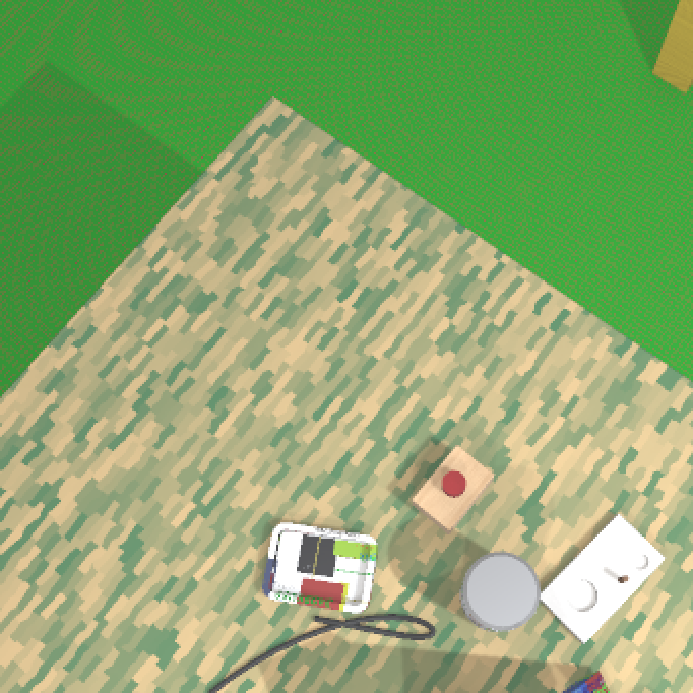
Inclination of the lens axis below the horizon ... 71°
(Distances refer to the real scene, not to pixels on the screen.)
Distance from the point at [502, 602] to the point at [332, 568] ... 20.9 cm
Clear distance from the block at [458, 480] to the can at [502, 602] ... 4.4 cm
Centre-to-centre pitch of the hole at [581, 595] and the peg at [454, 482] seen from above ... 17.4 cm
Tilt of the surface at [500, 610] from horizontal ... 0°
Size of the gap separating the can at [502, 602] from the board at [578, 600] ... 0.7 cm
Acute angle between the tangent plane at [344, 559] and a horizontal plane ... 0°
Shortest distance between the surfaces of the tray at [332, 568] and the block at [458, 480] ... 5.6 cm
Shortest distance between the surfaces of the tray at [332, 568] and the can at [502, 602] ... 9.4 cm
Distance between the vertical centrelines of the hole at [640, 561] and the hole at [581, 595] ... 7.3 cm
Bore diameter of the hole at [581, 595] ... 3.3 cm
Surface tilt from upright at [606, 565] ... 90°
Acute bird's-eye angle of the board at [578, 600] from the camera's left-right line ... 43°
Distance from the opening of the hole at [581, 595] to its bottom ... 0.7 cm
